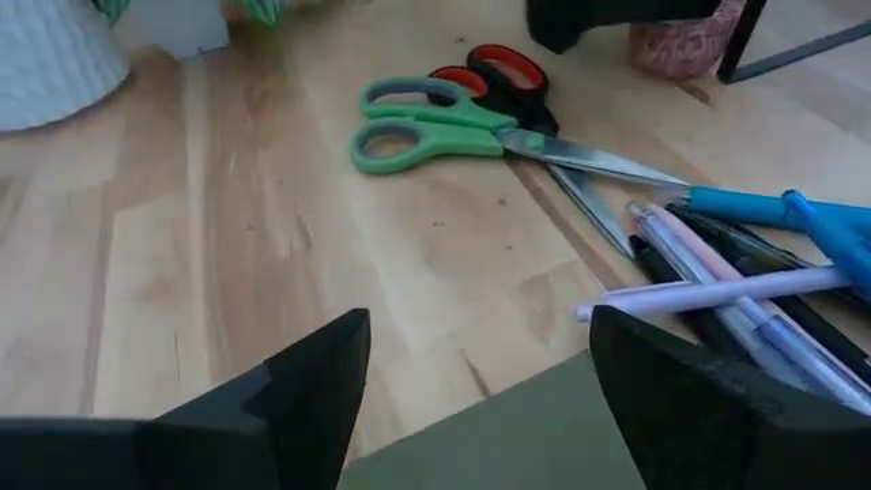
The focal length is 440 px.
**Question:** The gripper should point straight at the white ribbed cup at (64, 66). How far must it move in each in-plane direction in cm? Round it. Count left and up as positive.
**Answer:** 28, 7

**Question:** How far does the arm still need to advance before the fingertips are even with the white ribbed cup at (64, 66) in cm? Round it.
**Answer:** 24

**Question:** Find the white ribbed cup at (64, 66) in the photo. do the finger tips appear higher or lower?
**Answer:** lower

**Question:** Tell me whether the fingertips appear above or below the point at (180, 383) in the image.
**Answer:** above

